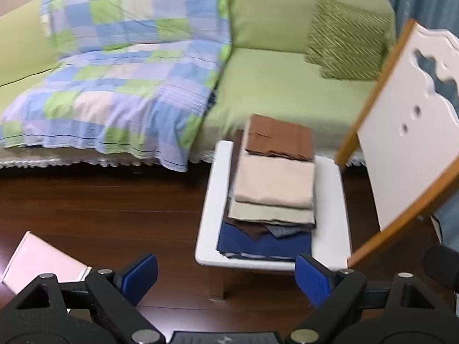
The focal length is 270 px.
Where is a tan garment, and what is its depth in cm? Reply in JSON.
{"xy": [271, 137], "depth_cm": 62.4}
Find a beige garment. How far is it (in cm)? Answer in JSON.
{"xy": [265, 179], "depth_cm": 58.6}
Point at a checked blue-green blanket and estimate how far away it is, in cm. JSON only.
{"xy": [142, 43], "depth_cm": 122.3}
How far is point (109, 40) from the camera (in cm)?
119.2
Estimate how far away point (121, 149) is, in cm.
101.6
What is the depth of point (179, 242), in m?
1.120
